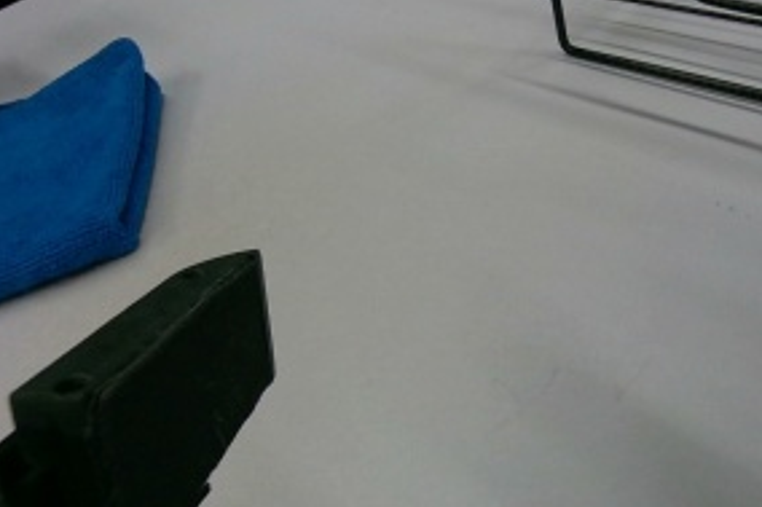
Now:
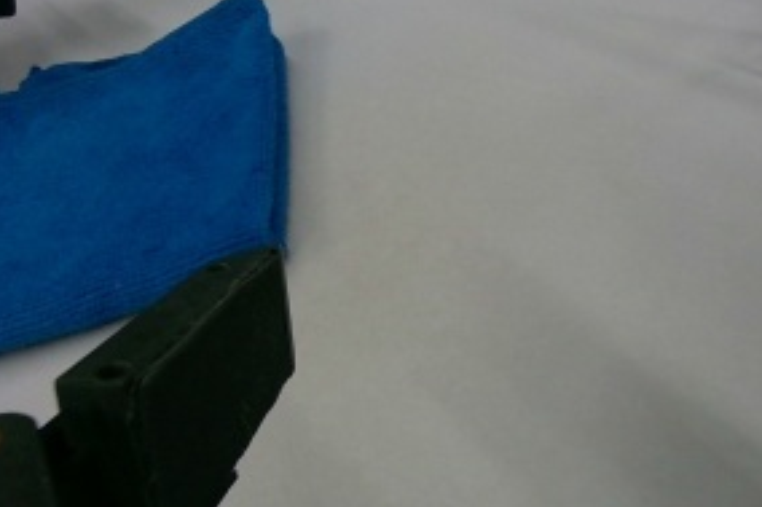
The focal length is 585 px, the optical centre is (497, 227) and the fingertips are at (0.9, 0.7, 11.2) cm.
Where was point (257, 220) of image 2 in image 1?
[105, 212]
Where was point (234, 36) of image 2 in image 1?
[112, 77]
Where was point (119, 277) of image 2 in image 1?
out of view
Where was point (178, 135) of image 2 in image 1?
[57, 158]
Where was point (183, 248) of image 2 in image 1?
[44, 239]
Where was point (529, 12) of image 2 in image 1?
[360, 45]
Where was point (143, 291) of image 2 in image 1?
[8, 276]
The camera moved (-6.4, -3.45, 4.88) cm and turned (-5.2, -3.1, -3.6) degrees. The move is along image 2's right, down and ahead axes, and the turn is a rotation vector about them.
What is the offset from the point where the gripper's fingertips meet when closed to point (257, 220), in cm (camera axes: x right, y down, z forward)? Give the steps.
In image 1: (105, 212)
Lens distortion: small
Without the rotation = (105, 212) rotated by (5.2, 3.1, 3.6) degrees = (150, 137)
Disparity in x = 150 - 257 = -107 px
Pixels from centre = 150 - 497 = -347 px
Depth = (focal length * move right - pixels from centre * move ahead) / disparity = (585 * (-6.4) - (-347) * 4.88) / (-107) = (-3744 - (-1693.36)) / (-107) = -2050.64 / (-107) = 19.2 cm
Right of the camera = (x - centre x) * depth / focal length = (257 - 497) * 19.2 / 585 = -7.9 cm
Down from the camera = (y - centre y) * depth / focal length = (220 - 227) * 19.2 / 585 = -0.2 cm
Offset = (right, down, depth) - fingertips = (-7.9, -0.2, 19.2) - (0.9, 0.7, 11.2) = (-8.8, -0.9, 8.0) cm
Is that point where the fingertips would close? no
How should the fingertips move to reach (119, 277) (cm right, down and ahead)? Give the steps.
In image 1: out of view, so can't triangulate
Depth ~ 19.1 cm
Right of the camera ~ -12.5 cm
Down from the camera ~ 1.7 cm
Offset = (right, down, depth) - fingertips = (-12.5, 1.7, 19.1) - (0.9, 0.7, 11.2) = (-13.4, 1.0, 7.9) cm
Is that point where the fingertips would close? no
